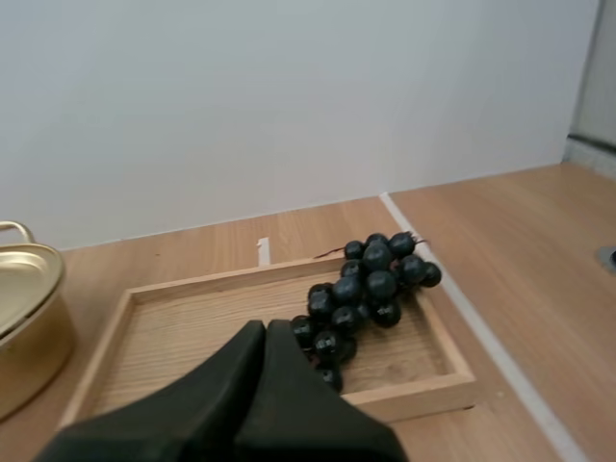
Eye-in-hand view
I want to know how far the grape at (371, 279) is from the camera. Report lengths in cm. 25.9 cm
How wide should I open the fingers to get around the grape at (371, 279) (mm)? 20 mm
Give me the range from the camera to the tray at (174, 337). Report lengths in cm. 30.9 cm
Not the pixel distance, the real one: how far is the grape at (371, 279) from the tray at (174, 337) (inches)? 6.8 in
